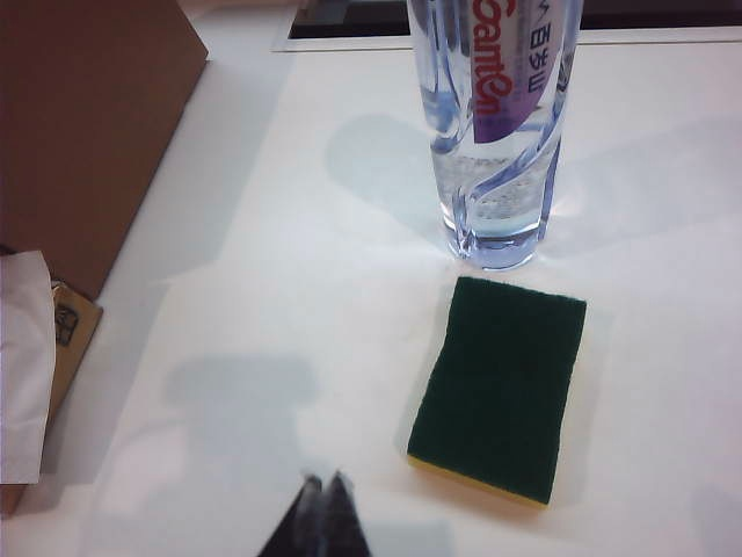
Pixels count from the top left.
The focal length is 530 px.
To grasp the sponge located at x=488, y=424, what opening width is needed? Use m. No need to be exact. 0.07 m or so.
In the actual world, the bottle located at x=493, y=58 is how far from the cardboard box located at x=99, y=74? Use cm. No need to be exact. Approximately 29 cm.
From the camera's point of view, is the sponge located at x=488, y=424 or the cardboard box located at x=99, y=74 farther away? The cardboard box is more distant.
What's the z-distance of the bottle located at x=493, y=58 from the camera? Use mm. I'd say 175 mm.
